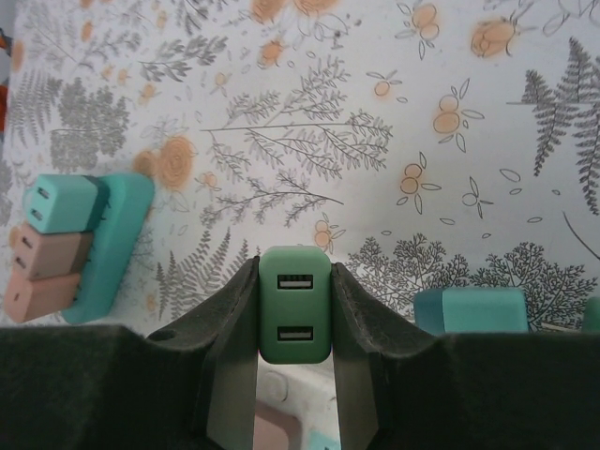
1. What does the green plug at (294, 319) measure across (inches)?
I'd estimate 0.7 in.
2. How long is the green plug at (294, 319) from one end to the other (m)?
I'd put the green plug at (294, 319) at 0.038 m.
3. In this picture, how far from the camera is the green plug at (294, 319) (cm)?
12.1 cm, roughly.
